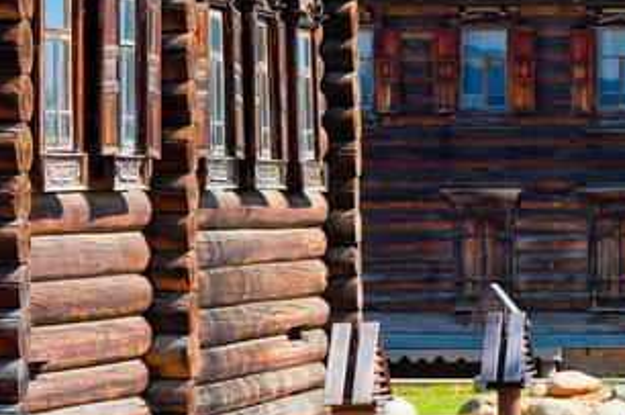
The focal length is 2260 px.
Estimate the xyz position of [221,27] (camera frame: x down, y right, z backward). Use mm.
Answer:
(-1345, -680, -16929)

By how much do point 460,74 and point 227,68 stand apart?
1268 cm

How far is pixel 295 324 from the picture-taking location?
18268mm

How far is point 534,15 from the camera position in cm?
2940

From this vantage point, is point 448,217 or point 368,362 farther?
point 448,217

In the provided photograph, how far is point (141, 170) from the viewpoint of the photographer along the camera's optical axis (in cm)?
1506

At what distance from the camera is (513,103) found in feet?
96.5

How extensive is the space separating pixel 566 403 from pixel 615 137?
10.5 metres

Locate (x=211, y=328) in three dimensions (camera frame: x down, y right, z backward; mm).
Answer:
(873, -731, -16448)

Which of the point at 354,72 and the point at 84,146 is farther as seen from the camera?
the point at 354,72

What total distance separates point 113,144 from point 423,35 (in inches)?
603

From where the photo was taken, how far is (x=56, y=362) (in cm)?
1391

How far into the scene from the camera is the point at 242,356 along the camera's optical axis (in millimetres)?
17007

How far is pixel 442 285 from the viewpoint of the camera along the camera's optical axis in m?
29.7

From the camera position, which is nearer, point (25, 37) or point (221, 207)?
point (25, 37)

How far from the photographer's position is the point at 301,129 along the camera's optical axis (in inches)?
728

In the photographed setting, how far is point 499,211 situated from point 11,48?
17.4 metres

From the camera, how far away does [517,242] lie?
1160 inches

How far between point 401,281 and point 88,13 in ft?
51.4

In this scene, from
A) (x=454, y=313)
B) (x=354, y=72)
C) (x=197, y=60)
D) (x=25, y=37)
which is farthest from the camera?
(x=454, y=313)

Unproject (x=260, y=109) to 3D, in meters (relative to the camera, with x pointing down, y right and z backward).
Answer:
(-0.77, -0.41, -17.71)

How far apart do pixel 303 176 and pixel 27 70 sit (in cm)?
592

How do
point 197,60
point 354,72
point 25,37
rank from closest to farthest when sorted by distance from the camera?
point 25,37 < point 197,60 < point 354,72
